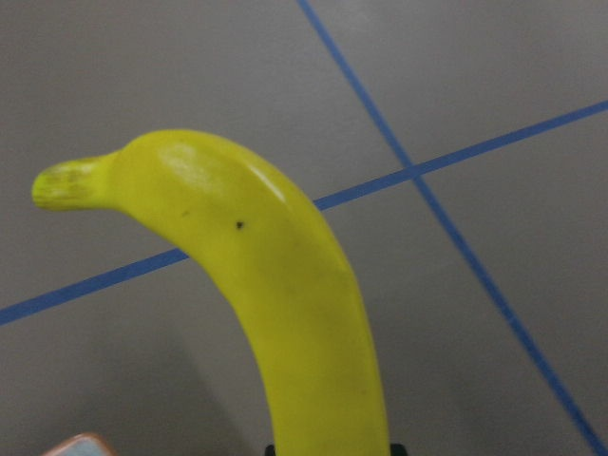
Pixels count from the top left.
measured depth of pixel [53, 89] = 35.9 cm.
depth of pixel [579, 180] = 34.9 cm.
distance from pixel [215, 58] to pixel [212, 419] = 28.7 cm.
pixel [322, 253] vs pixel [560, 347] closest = Pixel [322, 253].
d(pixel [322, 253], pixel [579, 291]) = 27.7 cm.
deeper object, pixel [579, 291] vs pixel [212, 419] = Pixel [579, 291].
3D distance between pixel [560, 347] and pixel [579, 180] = 13.8 cm.
